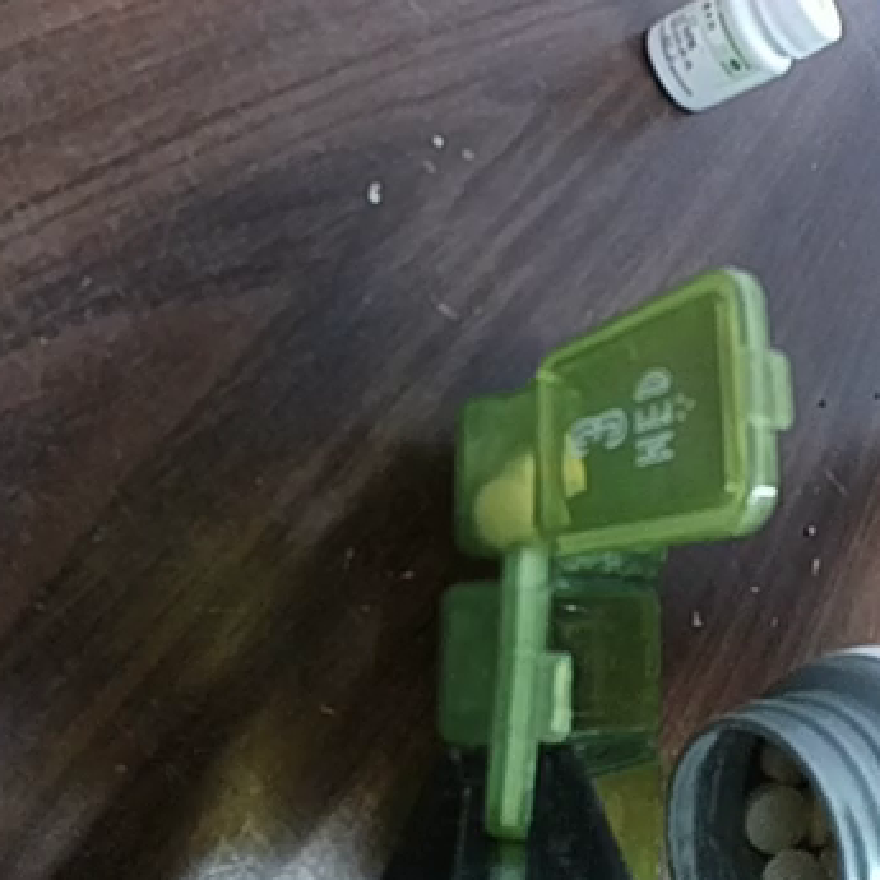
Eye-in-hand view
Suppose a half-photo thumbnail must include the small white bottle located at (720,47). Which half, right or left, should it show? Right.
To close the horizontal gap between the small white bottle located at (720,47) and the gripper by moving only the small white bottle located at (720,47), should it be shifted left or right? Left.
